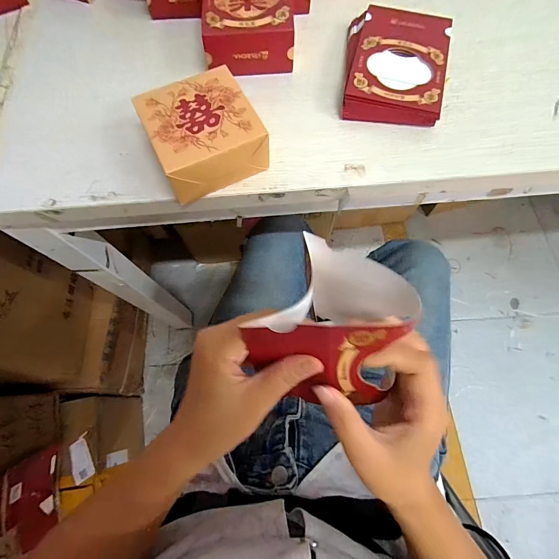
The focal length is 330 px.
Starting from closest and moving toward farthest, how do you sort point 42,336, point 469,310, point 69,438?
point 42,336 → point 69,438 → point 469,310

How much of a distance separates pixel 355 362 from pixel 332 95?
318 millimetres

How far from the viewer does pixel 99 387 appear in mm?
725

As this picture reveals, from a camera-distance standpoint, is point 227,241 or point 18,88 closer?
point 18,88

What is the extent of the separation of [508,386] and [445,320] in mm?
655

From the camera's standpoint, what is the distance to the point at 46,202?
33.2 centimetres

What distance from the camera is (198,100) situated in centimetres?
30.8

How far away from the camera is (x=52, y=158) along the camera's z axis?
1.130ft

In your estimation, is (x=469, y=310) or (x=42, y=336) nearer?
(x=42, y=336)

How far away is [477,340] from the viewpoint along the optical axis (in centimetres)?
101.6

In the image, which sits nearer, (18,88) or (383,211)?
(18,88)

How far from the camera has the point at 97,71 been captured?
383 millimetres

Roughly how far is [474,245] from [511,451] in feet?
1.98

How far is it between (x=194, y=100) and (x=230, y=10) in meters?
0.14

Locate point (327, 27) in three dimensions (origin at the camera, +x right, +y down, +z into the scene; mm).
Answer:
(63, -329, 420)

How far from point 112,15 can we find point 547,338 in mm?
1276

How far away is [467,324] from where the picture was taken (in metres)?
1.03

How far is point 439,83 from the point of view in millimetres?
351

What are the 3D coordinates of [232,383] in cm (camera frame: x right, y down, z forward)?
(-2.9, 6.3, 20.5)

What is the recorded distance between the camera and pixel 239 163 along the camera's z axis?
31.3 centimetres

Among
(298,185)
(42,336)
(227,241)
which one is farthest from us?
(227,241)

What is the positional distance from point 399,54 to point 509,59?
0.15 meters

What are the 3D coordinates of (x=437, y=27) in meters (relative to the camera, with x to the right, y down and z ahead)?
(0.185, -0.297, 0.383)
